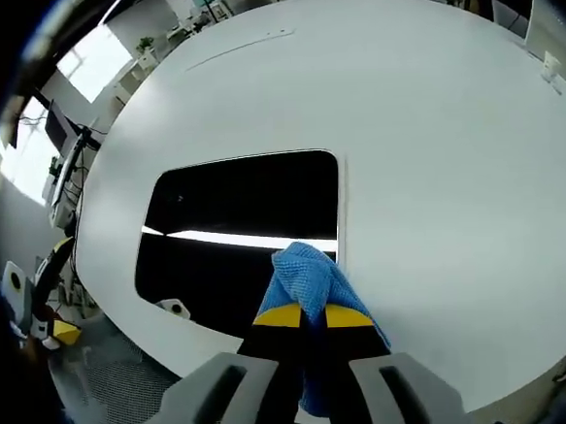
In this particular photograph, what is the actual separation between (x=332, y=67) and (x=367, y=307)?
10.93 inches

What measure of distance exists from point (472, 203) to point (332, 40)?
0.334 metres

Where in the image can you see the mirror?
[243, 231]

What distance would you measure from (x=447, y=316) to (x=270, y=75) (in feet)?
1.117

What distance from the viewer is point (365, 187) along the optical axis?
14.7cm

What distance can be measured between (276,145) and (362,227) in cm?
11.0

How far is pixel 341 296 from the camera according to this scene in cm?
9.6

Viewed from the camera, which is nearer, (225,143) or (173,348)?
(173,348)

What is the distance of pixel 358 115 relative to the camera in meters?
0.175

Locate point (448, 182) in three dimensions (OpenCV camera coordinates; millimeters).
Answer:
(135, -25, 127)

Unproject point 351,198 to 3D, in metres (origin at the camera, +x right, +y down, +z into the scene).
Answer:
(0.052, -0.010, 0.147)

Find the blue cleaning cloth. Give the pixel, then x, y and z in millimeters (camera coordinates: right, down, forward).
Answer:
(307,279), at (11, 32, 91)

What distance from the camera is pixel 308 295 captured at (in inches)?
3.49

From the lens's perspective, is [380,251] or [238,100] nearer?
[380,251]

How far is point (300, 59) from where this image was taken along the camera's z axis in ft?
0.807

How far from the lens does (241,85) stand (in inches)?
10.13

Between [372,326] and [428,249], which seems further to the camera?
[428,249]

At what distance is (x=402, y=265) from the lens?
0.120 metres

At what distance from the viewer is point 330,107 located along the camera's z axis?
189 mm
